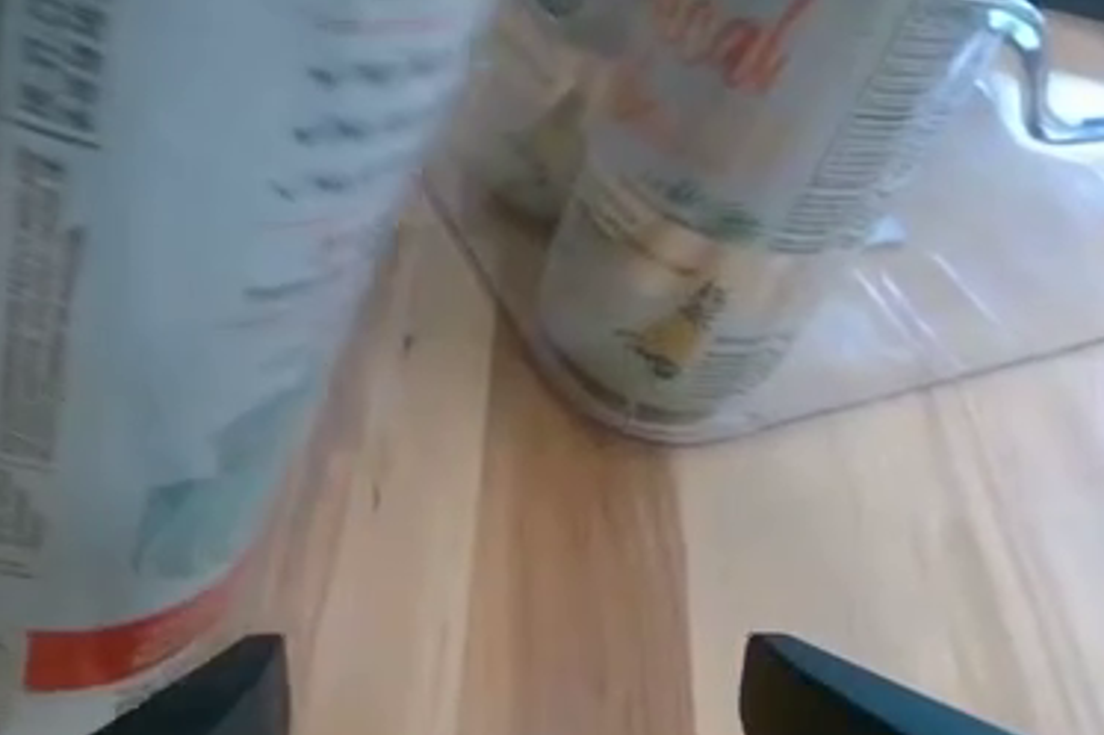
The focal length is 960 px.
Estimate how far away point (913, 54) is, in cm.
13.9
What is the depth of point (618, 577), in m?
0.190
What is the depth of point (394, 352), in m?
0.214
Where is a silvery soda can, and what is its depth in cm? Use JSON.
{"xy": [786, 84], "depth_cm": 14.5}
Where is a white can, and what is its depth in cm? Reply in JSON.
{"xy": [84, 163], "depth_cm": 7.2}
